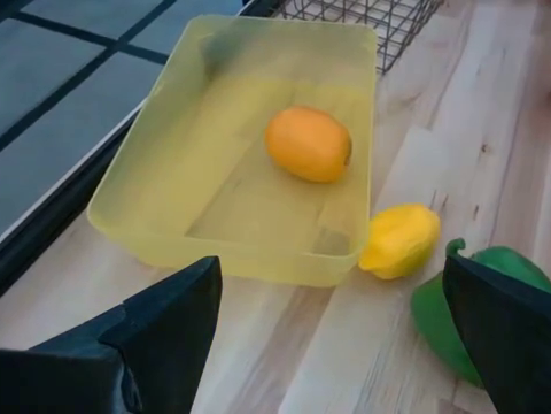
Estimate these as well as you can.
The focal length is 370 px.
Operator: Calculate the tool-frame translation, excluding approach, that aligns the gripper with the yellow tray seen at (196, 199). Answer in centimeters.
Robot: left by 10.1 centimetres; down by 4.8 centimetres
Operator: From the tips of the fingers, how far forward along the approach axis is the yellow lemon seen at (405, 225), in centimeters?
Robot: 14.5 centimetres
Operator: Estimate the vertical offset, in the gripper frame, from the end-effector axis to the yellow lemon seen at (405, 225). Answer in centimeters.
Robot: down by 4.3 centimetres
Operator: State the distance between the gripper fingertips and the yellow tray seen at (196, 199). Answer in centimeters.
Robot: 24.4 centimetres
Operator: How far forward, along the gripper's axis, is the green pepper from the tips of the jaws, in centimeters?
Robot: 10.2 centimetres
